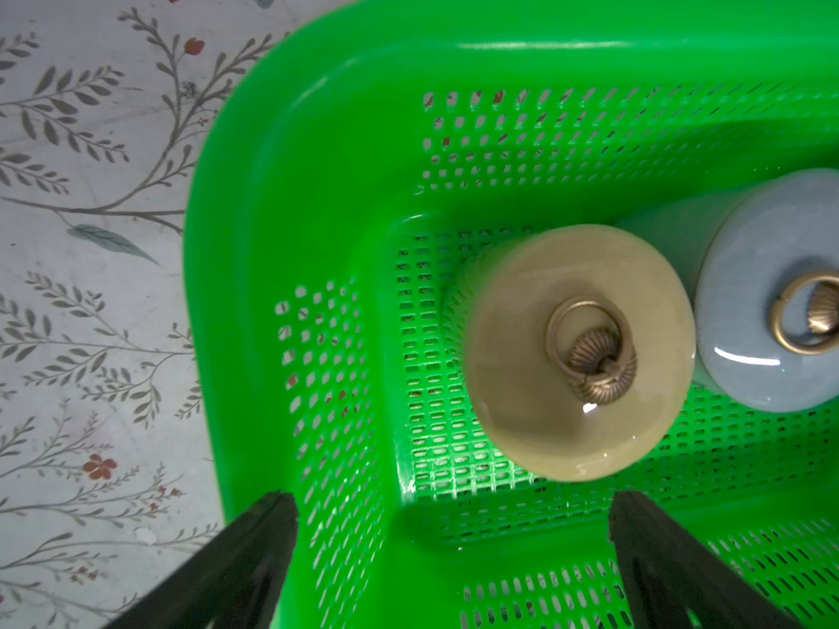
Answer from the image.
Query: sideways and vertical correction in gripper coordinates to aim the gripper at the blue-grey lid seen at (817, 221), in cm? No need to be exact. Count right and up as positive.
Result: [11, 6]
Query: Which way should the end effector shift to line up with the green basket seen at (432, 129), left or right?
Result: left
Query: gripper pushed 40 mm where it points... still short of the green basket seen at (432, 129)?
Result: Yes
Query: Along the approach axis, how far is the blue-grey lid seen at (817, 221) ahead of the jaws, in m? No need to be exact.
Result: 0.05
